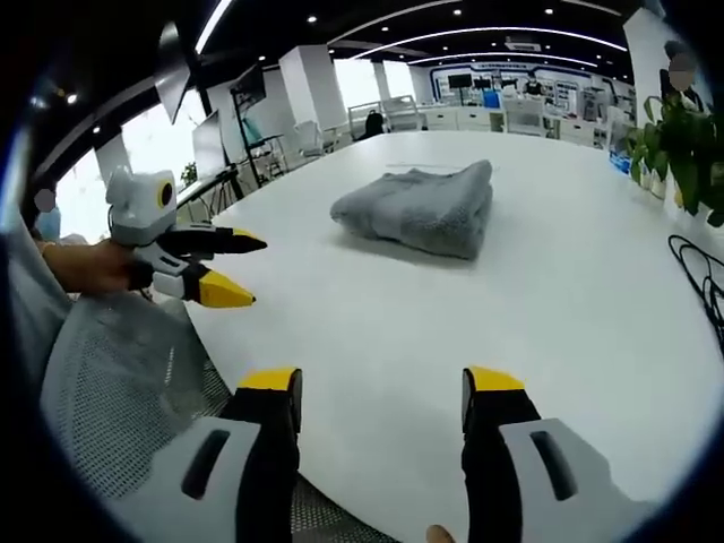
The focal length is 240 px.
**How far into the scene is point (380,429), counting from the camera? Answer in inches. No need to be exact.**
about 5 inches

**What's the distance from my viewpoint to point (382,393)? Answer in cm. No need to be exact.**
about 16 centimeters

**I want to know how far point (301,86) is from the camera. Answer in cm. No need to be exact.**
about 348 centimeters

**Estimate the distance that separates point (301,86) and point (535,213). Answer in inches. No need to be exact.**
about 192 inches

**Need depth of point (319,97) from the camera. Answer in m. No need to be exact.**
about 3.71 meters

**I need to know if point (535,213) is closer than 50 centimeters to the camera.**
yes

